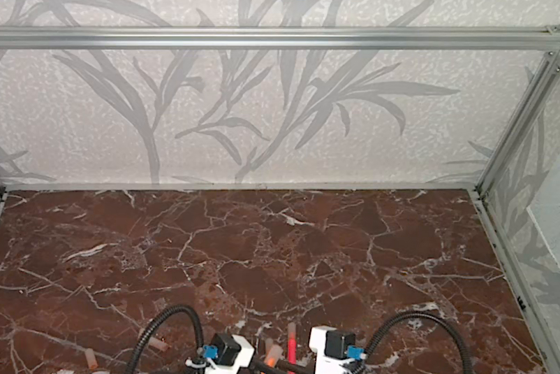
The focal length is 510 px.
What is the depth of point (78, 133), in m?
1.16
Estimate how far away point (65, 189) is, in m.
1.25
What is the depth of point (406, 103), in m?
1.11
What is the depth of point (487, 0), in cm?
94.1
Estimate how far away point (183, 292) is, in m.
1.06
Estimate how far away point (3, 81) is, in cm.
105.2
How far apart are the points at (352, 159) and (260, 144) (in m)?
0.23
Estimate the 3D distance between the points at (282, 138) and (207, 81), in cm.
22.8
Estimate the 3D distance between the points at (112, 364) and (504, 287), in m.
0.81
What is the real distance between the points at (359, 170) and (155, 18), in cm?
60.2
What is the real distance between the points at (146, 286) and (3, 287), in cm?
29.7
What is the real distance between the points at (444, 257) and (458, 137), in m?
0.29
